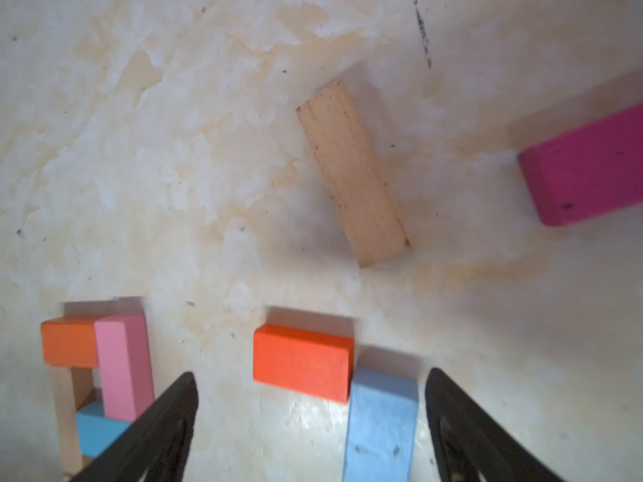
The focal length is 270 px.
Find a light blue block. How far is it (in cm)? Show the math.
Position in the image: (385, 395)
Endpoints: (348, 424), (414, 430)
Size in pixels = sqrt((414 - 348)^2 + (430 - 424)^2) = 66 px
Real size: about 2.8 cm
Depth = focal length * real size / size in pixels = 270 * 2.8 / 66 = 11.5 cm
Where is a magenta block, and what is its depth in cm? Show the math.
Position in the image: (119, 332)
Endpoints: (99, 371), (150, 365)
Size in pixels = sqrt((150 - 99)^2 + (371 - 365)^2) = 51 px
Real size: about 3.2 cm
Depth = focal length * real size / size in pixels = 270 * 3.2 / 51 = 16.9 cm
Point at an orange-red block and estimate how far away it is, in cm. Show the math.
Position in the image: (304, 362)
Endpoints: (253, 354), (352, 371)
Size in pixels = sqrt((352 - 253)^2 + (371 - 354)^2) = 100 px
Real size: about 5.0 cm
Depth = focal length * real size / size in pixels = 270 * 5.0 / 100 = 13.5 cm
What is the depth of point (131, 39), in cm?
17.5
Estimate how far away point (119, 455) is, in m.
0.065
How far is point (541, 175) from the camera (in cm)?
9.6
